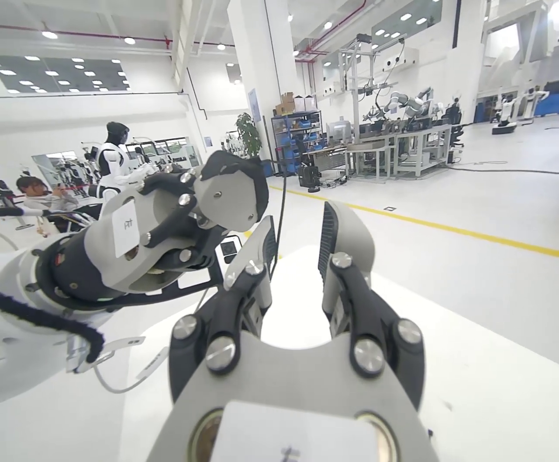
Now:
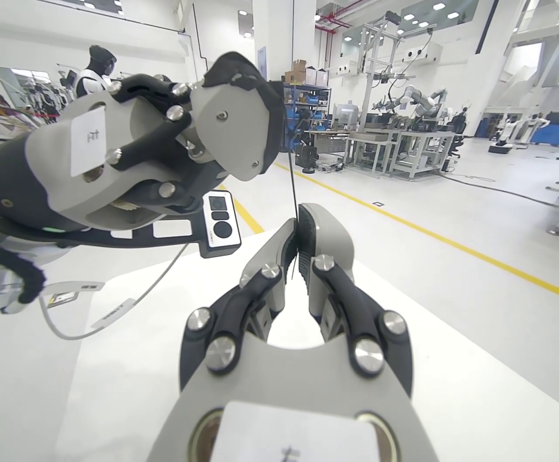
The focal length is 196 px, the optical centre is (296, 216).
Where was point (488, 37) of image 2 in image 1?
[460, 31]
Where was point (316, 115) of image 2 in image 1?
[312, 137]
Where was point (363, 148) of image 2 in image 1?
[363, 157]
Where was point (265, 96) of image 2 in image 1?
[247, 171]
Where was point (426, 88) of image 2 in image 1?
[411, 89]
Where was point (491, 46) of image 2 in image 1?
[466, 38]
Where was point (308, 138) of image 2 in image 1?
[308, 159]
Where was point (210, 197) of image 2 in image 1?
[222, 244]
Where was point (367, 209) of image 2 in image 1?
[378, 216]
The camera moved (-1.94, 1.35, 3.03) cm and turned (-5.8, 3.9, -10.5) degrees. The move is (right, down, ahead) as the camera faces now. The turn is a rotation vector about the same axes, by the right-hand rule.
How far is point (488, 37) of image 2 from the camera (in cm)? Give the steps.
Match in image 1: (460, 31)
Lens distortion: small
Corrected for the turn = (460, 31) rotated by (5.8, -3.9, 10.5) degrees = (486, 38)
Disparity in x = 486 − 488 = -2 px, too small to triangulate
Estimated depth ≈ 552.1 cm
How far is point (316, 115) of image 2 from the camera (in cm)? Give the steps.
Match in image 1: (312, 137)
Lens distortion: small
Corrected for the turn = (312, 137) rotated by (5.8, -3.9, 10.5) degrees = (316, 117)
Disparity in y = 117 − 115 = 2 px, too small to triangulate
Estimated depth ≈ 524.8 cm
